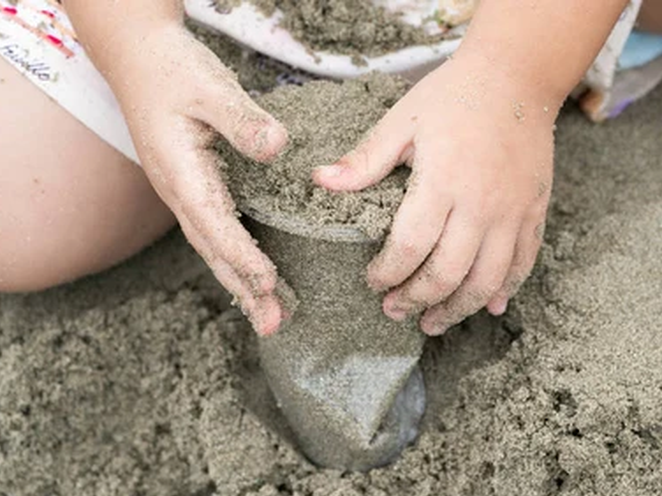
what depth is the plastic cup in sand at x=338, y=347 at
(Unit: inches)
24.2 inches

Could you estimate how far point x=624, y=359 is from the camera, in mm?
621 millimetres

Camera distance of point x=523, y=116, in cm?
61.1 centimetres

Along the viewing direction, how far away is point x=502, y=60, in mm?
615 millimetres

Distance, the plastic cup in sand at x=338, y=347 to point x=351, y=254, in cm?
4.5 centimetres

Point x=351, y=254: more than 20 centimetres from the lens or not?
Yes

